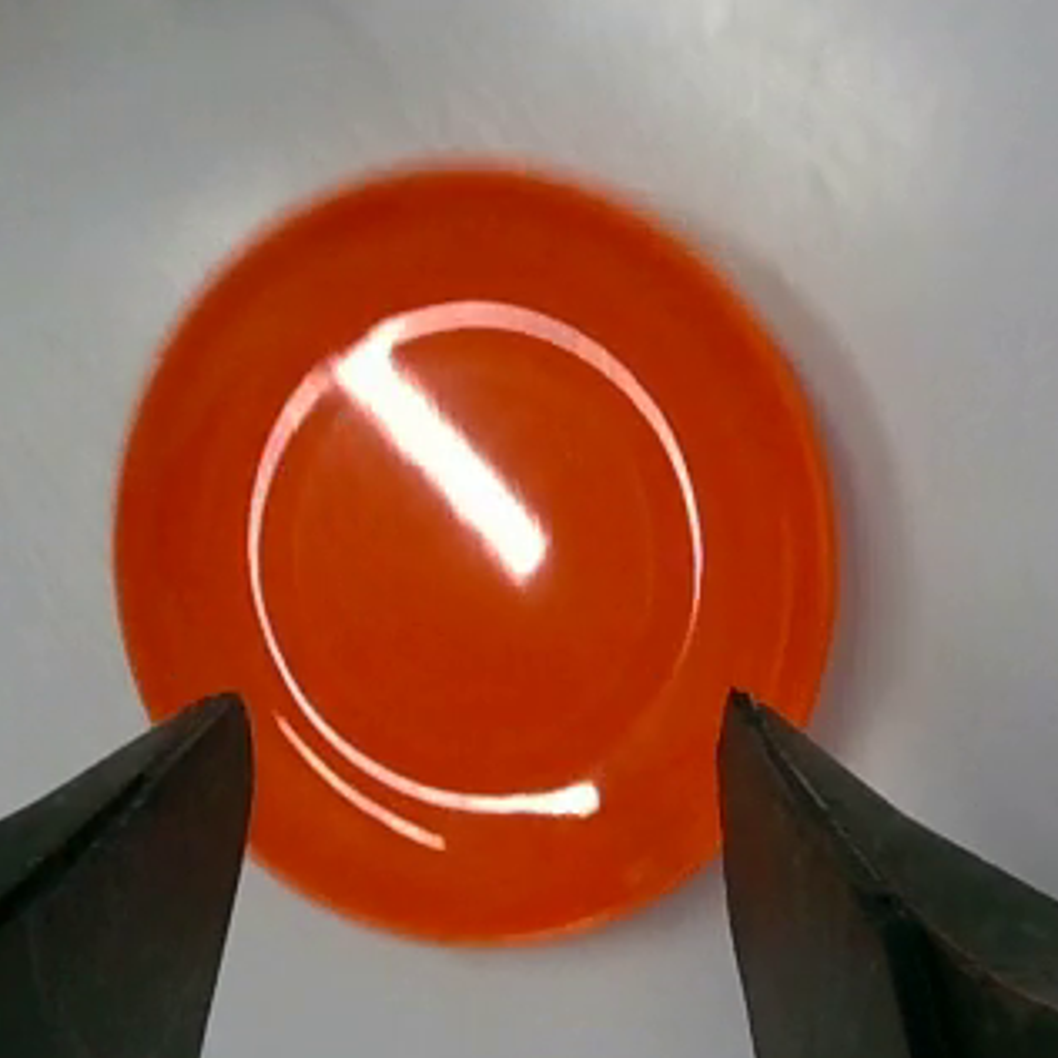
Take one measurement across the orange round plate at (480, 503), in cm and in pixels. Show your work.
Real size: about 15.0 cm
Edges: (253, 245), (707, 860)
Size in the image = sqrt((707 - 253)^2 + (860 - 245)^2) = 764 px
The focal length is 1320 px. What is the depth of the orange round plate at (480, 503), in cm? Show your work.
Distance from the camera = focal length * real size / size in the image = 1320 * 15.0 / 764 = 25.9 cm
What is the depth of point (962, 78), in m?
0.23
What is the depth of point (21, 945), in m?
0.08
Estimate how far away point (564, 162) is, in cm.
25.8
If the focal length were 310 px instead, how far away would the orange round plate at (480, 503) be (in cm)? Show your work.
Distance from the camera = focal length * real size / size in the image = 310 * 15.0 / 764 = 6.1 cm
